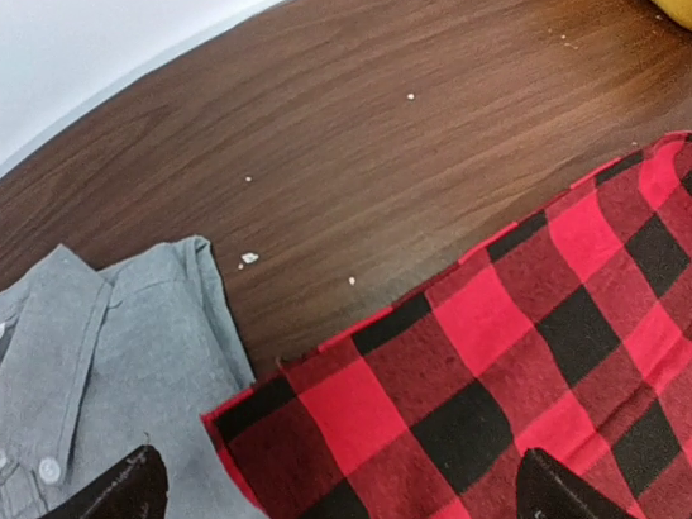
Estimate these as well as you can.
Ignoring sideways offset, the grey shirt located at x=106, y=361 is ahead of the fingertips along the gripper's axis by 7.6 cm.
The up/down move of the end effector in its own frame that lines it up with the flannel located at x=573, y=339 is 2.9 cm down.
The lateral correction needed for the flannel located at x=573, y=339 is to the right.
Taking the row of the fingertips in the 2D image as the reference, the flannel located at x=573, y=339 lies above it.
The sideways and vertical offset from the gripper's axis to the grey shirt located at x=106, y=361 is 10.9 cm left and 3.1 cm down.
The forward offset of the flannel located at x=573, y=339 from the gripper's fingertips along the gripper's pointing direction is 9.4 cm.
